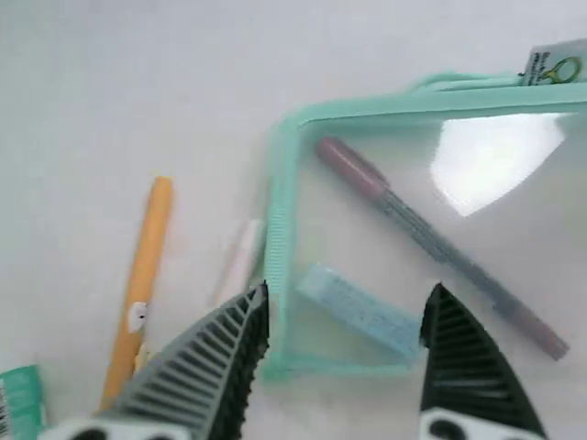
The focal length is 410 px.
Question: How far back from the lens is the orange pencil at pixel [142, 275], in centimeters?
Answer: Approx. 20.5 centimeters

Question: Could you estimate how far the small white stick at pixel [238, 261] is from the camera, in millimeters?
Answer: Approx. 208 millimeters

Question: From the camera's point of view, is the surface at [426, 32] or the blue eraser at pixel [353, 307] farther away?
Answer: The surface at [426, 32]

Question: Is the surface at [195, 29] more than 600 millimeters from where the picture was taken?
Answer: No

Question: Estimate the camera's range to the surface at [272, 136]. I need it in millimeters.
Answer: Approx. 229 millimeters

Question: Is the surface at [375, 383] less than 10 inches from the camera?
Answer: Yes

